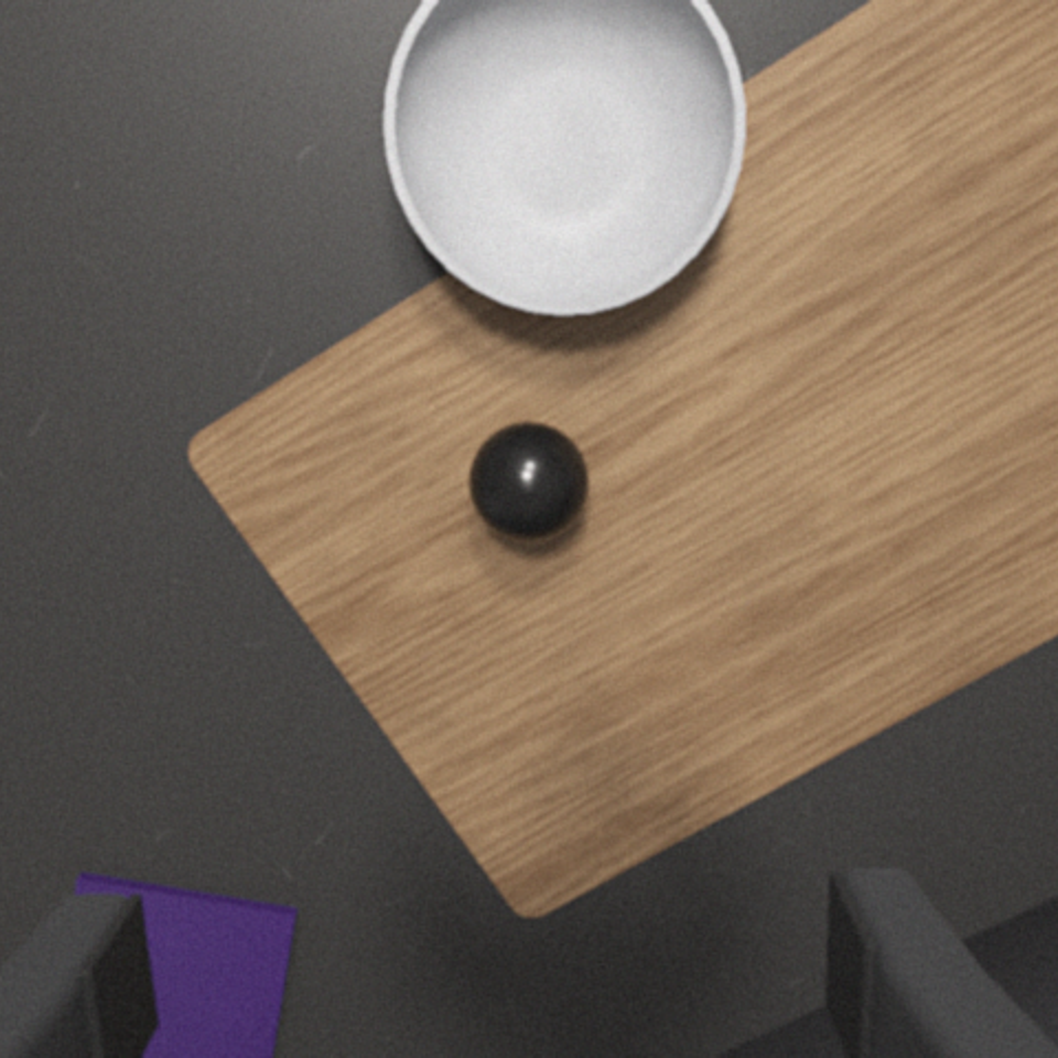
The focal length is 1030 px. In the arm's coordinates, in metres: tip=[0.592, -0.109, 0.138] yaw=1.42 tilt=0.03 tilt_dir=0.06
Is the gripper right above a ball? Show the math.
Ball: at (527, 481)
Where the gripper would land: (519, 521)
Error right in the picture ~ 0.004 m
Error up in the picture ~ 0.014 m
Picture right, in the arm's axes = (cos(yaw), sin(yaw)) = (cos(1.42), sin(1.42)) = (0.150, 0.989)
Picture up, in the arm's axes = (-sin(yaw), cos(yaw)) = (-0.989, 0.150)
Move = error right * picture right + error up * picture up = 0.004 * (0.150, 0.989) + 0.014 * (-0.989, 0.150) = (-0.013, 0.006) m
New position = tip + move = (0.592, -0.109) + (-0.013, 0.006) = (0.579, -0.103) m
Distance to move = sqrt((-0.013)**2 + 0.006**2) = 0.014 m
Lined up (within 0.02 m)? 0.014 < 0.02, so yes
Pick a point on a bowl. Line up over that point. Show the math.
Bowl: at (565, 144)
Where the gripper would land: (519, 521)
Error right in the picture ~ 0.021 m
Error up in the picture ~ 0.123 m
Picture right, in the arm's axes = (cos(yaw), sin(yaw)) = (cos(1.42), sin(1.42)) = (0.150, 0.989)
Picture up, in the arm's axes = (-sin(yaw), cos(yaw)) = (-0.989, 0.150)
Move = error right * picture right + error up * picture up = 0.021 * (0.150, 0.989) + 0.123 * (-0.989, 0.150) = (-0.118, 0.039) m
New position = tip + move = (0.592, -0.109) + (-0.118, 0.039) = (0.474, -0.070) m
Distance to move = sqrt((-0.118)**2 + 0.039**2) = 0.124 m
Lined up already (within 0.02 m)? 0.124 >= 0.02, so no
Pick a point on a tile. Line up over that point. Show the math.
Tile: at (210, 968)
Where the gripper would land: (519, 521)
Error right in the picture ~ -0.139 m
Error up in the picture ~ -0.199 m
Picture right, in the arm's axes = (cos(yaw), sin(yaw)) = (cos(1.42), sin(1.42)) = (0.150, 0.989)
Picture up, in the arm's axes = (-sin(yaw), cos(yaw)) = (-0.989, 0.150)
Move = error right * picture right + error up * picture up = -0.139 * (0.150, 0.989) + (-0.199) * (-0.989, 0.150) = (0.176, -0.167) m
New position = tip + move = (0.592, -0.109) + (0.176, -0.167) = (0.768, -0.276) m
Distance to move = sqrt(0.176**2 + (-0.167)**2) = 0.243 m
Lined up already (within 0.02 m)? 0.243 >= 0.02, so no
